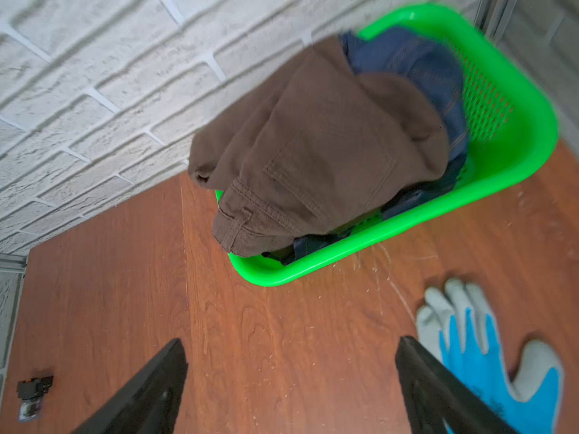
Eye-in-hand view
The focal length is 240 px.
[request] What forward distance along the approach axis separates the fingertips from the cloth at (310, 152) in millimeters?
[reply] 198
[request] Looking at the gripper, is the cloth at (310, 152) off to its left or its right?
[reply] right
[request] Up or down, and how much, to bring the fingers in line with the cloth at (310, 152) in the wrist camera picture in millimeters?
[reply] 27 up
